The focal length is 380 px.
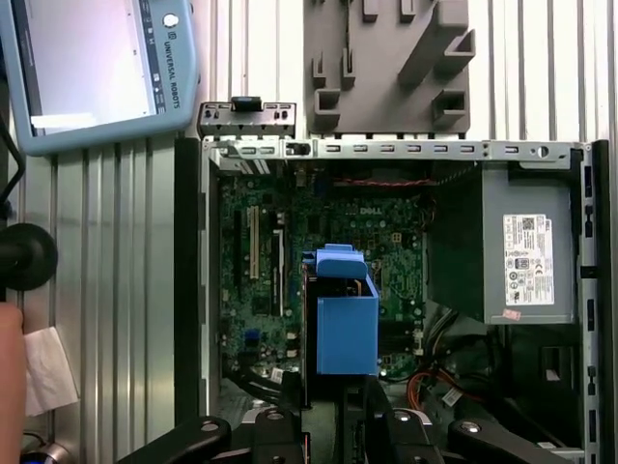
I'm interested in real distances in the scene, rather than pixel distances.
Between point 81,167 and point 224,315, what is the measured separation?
0.847ft

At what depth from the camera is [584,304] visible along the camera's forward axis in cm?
31.5

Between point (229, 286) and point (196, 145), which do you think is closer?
point (196, 145)

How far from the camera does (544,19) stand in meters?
0.495

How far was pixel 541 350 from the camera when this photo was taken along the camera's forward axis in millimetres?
324

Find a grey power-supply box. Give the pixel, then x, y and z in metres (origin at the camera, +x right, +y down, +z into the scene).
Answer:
(526, 251), at (0.186, 0.013, 0.325)

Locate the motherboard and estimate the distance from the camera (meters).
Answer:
[261,261], 0.454 meters

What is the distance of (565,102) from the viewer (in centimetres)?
49.3

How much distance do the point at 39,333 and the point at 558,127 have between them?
70.7 cm

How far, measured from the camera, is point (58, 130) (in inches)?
17.61

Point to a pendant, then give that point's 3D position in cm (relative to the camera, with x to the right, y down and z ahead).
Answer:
[97,67], at (-25.4, -20.2, 45.1)

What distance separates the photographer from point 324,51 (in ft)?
1.570

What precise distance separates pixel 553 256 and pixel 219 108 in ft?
1.061

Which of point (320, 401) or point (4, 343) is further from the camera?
point (4, 343)

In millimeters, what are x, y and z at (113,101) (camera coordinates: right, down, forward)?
(-233, -161, 449)

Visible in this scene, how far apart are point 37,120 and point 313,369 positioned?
1.605ft

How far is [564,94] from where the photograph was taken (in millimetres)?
493

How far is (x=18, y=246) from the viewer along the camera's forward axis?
1.477 ft

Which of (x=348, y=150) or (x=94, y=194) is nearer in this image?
(x=348, y=150)

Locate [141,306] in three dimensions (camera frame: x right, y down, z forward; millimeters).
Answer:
(-209, 87, 473)
